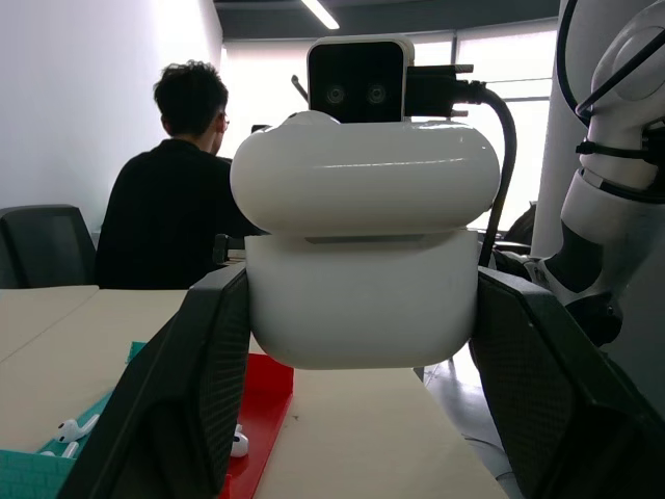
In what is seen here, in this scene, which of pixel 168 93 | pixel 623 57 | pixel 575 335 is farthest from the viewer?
pixel 168 93

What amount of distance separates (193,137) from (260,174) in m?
0.98

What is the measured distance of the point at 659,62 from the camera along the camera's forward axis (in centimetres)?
24.3

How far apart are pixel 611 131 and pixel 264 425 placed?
1.088 feet

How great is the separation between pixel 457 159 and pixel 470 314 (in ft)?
0.11

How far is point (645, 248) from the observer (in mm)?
294

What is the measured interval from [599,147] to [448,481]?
0.25 metres

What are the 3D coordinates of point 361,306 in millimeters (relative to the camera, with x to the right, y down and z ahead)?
(6, 11, 85)

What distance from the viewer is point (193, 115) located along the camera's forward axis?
962 millimetres

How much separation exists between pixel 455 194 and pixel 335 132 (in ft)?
0.08

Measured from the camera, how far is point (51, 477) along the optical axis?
22.5 cm

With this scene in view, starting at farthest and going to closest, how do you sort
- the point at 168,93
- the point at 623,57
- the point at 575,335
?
the point at 168,93
the point at 623,57
the point at 575,335

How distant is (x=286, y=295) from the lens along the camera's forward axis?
0.09m

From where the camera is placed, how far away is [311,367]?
0.295 feet

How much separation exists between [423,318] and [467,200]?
2.6cm

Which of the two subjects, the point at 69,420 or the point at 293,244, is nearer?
the point at 293,244

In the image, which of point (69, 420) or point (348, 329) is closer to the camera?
point (348, 329)

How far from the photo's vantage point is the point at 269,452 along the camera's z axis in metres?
0.29

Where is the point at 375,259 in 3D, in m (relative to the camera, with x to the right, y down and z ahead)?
(0.009, 0.002, 0.086)

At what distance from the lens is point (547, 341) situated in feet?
0.21

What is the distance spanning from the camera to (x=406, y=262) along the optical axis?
85 mm

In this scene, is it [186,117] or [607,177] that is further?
[186,117]

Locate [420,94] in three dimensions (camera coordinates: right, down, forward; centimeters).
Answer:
(4.0, -6.9, 18.0)
